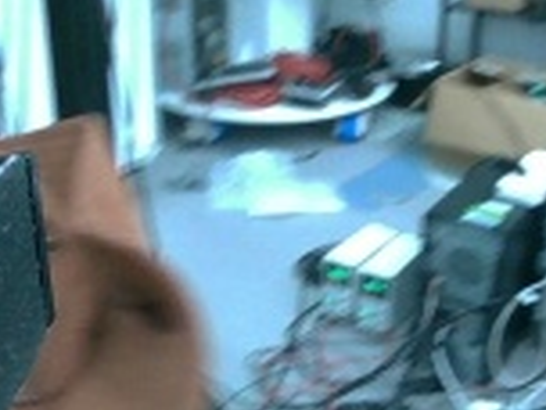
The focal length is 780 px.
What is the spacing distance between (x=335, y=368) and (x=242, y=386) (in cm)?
20.4

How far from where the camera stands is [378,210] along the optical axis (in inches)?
96.24

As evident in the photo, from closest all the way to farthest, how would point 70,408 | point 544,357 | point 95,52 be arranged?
point 70,408 < point 95,52 < point 544,357

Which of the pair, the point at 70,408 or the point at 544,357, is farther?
the point at 544,357

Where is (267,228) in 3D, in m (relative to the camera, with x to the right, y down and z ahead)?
(-0.015, 0.067, 2.352)

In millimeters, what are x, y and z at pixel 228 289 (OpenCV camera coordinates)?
(-115, 215, 2038)

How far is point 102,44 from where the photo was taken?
1.308 m

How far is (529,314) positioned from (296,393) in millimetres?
538

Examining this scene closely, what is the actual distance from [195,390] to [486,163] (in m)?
1.536

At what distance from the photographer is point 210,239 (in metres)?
2.296

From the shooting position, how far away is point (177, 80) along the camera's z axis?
2982 mm

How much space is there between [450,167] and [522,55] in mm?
705

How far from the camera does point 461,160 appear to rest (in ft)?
8.973

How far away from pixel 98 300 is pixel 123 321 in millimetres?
13

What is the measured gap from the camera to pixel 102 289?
31.1cm

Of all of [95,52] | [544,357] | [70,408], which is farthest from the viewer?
[544,357]

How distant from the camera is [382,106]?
330.2cm

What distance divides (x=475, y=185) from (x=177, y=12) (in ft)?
5.398

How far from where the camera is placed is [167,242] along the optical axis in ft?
7.437

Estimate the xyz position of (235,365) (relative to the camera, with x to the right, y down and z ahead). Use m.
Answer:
(-0.083, 0.352, 1.759)

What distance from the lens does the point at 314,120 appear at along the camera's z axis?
2.883 meters

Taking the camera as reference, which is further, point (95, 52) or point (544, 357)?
point (544, 357)

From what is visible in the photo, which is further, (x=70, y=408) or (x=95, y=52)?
(x=95, y=52)
